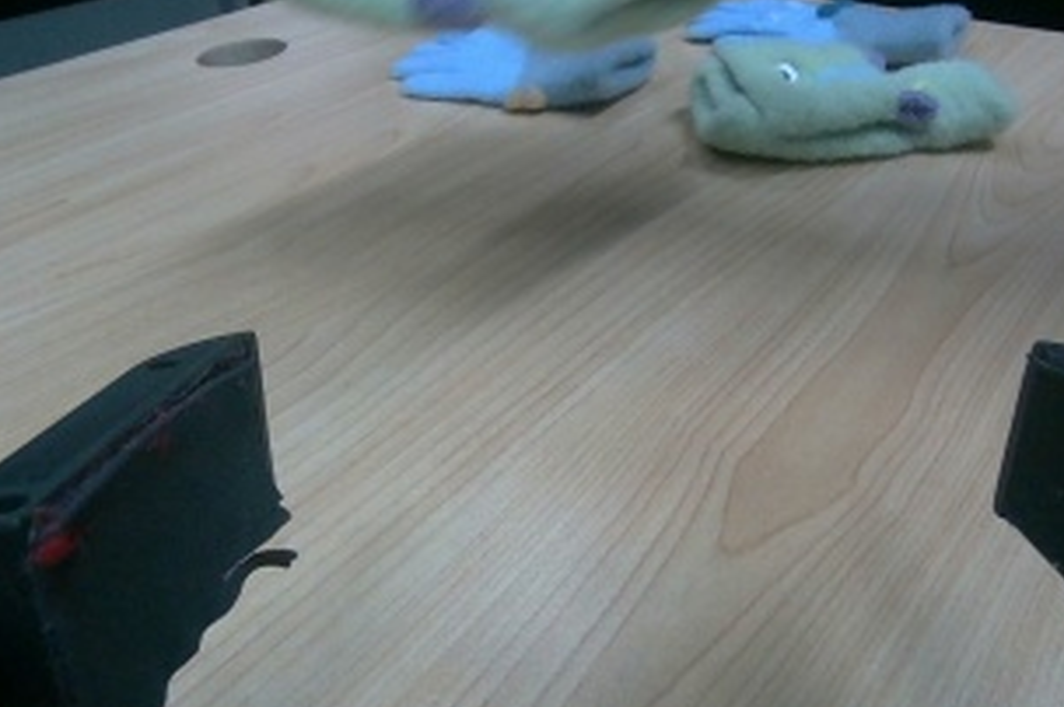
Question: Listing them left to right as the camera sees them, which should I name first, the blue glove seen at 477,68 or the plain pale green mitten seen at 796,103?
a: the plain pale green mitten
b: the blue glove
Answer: b

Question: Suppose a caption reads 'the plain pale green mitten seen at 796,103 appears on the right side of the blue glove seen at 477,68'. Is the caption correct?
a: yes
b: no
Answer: a

